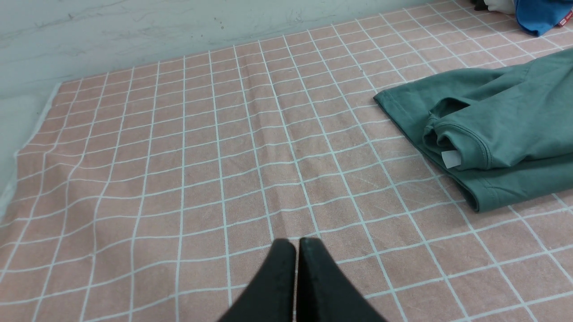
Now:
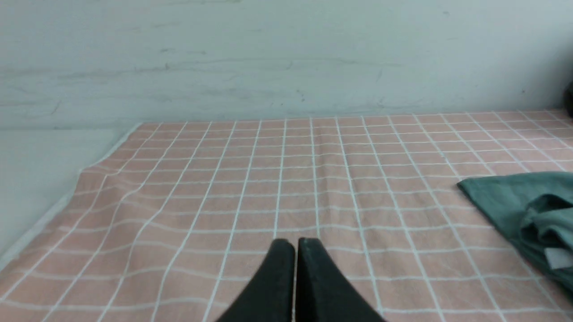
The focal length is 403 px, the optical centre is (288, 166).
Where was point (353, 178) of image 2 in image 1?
[283, 109]
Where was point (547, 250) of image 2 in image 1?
[443, 153]
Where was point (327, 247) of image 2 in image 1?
[268, 186]
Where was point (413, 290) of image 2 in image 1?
[342, 209]
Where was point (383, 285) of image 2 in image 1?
[318, 210]
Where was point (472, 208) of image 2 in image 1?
[387, 120]
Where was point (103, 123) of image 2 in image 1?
[19, 90]
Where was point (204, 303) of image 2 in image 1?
[173, 262]
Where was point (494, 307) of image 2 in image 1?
[404, 209]
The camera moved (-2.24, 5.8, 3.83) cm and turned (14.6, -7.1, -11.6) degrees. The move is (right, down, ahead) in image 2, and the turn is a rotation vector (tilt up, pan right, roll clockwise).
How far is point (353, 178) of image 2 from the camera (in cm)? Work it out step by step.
In image 1: (283, 109)
Lens distortion: small
With the camera's turn undone = (283, 109) rotated by (-14.6, 7.1, 11.6) degrees = (334, 217)
Disparity in y = 217 - 178 = 39 px
Pixels from centre = 217 - 166 = 51 px
Depth = (focal length × move down - pixels from centre × move ahead) / disparity = (403 × 5.8 - 51 × 3.83) / 39 = (2337.4 - 195.33) / 39 = 2142.07 / 39 = 54.9 cm
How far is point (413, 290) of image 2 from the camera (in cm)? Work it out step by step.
In image 1: (342, 209)
Lens distortion: small
With the camera's turn undone = (342, 209) rotated by (-14.6, 7.1, 11.6) degrees = (378, 337)
Disparity in y = 337 - 290 = 47 px
Pixels from centre = 337 - 166 = 171 px
Depth = (focal length × move down - pixels from centre × move ahead) / disparity = (403 × 5.8 - 171 × 3.83) / 47 = (2337.4 - 654.93) / 47 = 1682.47 / 47 = 35.8 cm
